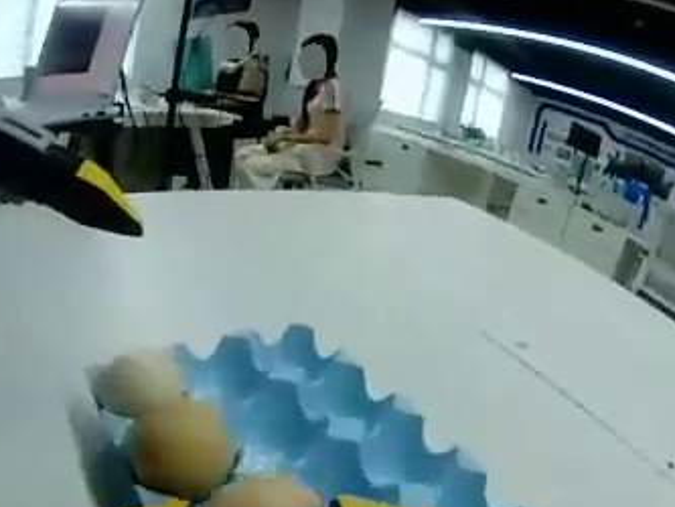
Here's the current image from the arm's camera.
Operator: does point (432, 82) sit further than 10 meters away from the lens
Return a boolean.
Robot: false
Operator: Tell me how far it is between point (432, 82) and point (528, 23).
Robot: Just about 1.79 meters.
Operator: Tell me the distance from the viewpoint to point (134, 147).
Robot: The camera is 1.84 meters from point (134, 147).
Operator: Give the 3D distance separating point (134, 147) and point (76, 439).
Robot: My estimate is 1.97 meters.
